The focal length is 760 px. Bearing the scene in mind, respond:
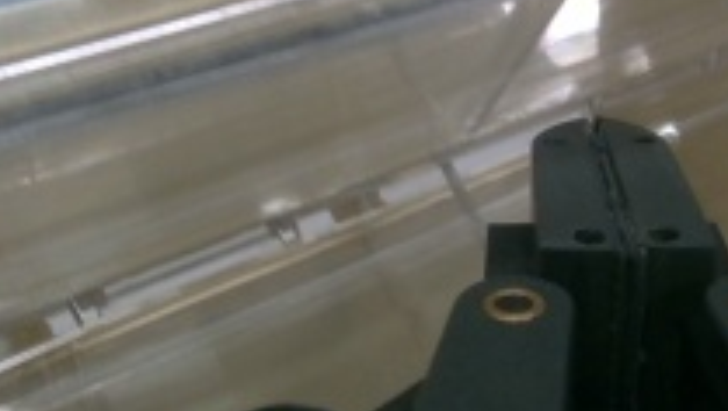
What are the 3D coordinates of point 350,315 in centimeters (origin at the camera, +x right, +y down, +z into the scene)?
(-0.4, 4.3, 31.0)

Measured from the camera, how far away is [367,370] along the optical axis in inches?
11.59

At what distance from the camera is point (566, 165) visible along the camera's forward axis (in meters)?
0.10

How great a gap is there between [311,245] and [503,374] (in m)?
0.27

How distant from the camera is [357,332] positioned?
0.31 metres

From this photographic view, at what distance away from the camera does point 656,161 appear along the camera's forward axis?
9.8cm

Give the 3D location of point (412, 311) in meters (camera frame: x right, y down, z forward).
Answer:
(0.021, 0.042, 0.308)

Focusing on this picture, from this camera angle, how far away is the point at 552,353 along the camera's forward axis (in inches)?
2.57

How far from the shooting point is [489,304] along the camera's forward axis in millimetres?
73

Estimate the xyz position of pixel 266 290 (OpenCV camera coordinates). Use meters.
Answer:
(-0.037, 0.034, 0.321)

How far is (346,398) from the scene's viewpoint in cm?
28.9

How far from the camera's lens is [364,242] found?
0.33 m

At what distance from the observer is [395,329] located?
11.97 inches
